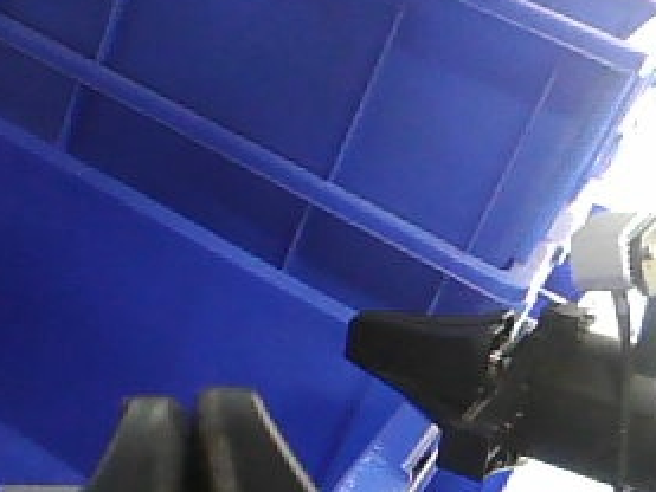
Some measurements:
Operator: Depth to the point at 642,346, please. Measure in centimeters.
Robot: 50.1 cm
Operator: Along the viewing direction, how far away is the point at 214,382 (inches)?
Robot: 25.1 in
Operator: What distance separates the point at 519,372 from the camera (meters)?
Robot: 0.516 m
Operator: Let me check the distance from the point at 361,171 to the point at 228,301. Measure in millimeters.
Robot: 174 mm
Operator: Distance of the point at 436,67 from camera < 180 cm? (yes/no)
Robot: Yes
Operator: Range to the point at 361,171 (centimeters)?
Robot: 75.9 cm
